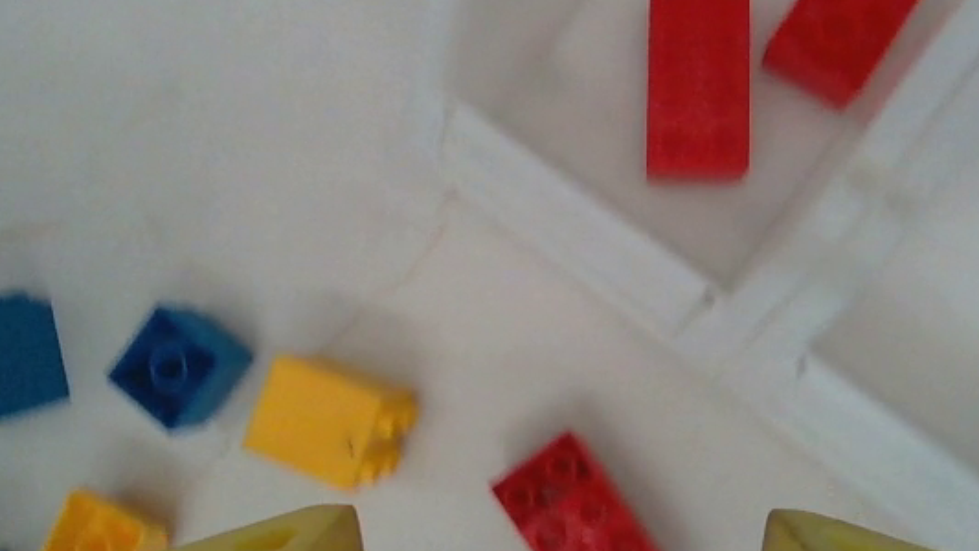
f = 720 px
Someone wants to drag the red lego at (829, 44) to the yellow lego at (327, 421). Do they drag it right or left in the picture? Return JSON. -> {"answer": "left"}
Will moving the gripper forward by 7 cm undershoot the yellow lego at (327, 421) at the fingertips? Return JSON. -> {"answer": true}
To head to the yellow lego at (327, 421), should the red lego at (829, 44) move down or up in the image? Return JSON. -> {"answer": "down"}
